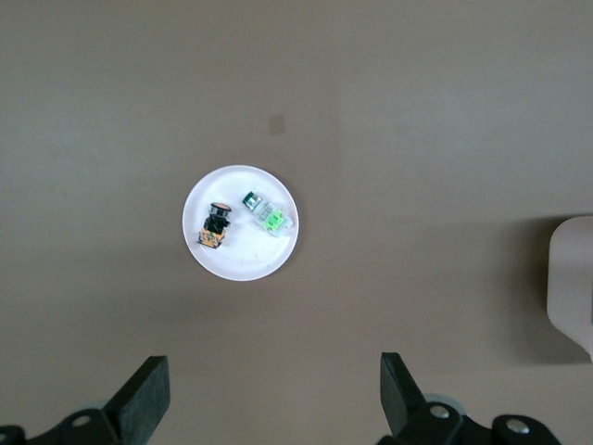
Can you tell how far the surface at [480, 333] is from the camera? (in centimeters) about 60.9 centimeters
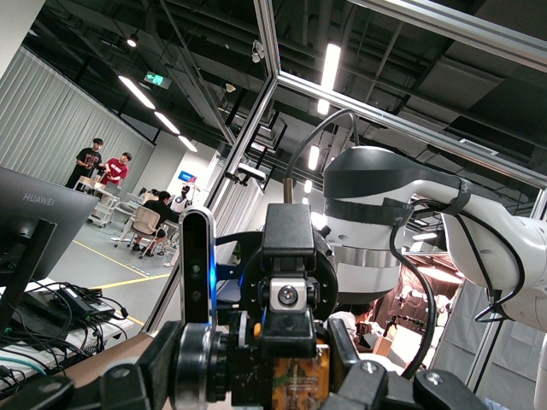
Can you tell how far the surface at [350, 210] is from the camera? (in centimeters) about 40.2 centimeters
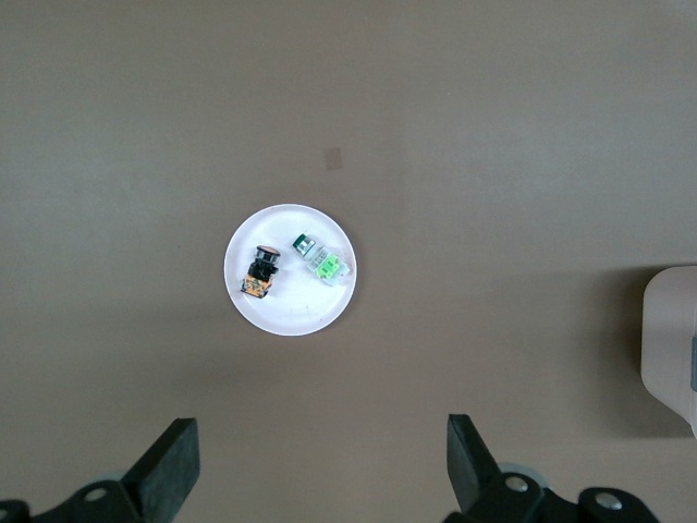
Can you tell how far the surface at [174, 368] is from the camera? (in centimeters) about 62.2 centimeters
